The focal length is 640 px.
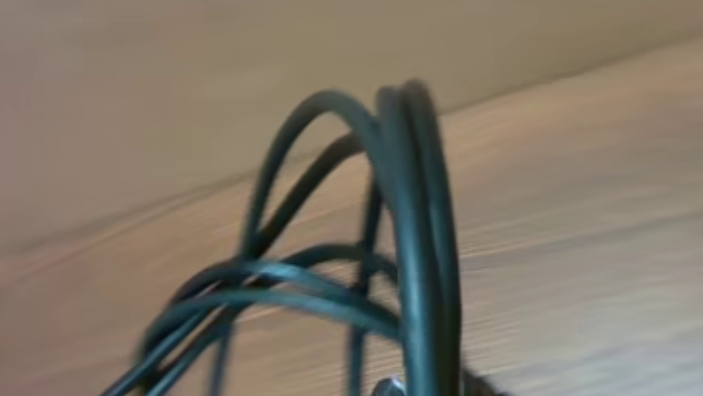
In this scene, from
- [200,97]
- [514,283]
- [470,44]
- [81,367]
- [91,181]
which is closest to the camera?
[514,283]

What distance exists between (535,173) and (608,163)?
6.0 centimetres

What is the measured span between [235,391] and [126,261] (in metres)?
0.21

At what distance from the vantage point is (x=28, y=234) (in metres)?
0.75

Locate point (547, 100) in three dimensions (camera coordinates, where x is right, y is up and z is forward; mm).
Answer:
(178, 88, 556)

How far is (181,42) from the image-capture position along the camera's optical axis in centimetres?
53.6

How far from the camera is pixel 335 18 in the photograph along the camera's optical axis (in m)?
0.52

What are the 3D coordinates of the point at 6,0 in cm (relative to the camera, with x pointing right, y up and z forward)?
(-24.9, 14.6, 50.7)

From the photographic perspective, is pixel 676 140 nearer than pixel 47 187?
Yes

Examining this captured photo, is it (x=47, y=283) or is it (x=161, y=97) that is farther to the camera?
(x=47, y=283)

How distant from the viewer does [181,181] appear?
0.68 meters

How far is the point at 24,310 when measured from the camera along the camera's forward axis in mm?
705

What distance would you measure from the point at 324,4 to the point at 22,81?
10.32 inches

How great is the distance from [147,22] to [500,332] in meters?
0.36

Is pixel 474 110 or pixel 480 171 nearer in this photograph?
pixel 480 171

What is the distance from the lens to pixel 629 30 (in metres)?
0.52

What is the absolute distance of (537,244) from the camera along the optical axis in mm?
486

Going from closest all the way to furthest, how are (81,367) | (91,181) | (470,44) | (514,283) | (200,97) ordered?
(514,283) → (470,44) → (200,97) → (81,367) → (91,181)

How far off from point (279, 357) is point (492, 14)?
0.33 m

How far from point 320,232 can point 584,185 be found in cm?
23.9

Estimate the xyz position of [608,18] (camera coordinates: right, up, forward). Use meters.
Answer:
(0.219, 0.153, 0.511)

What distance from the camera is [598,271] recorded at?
45.3 centimetres

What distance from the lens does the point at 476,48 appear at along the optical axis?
21.17 inches
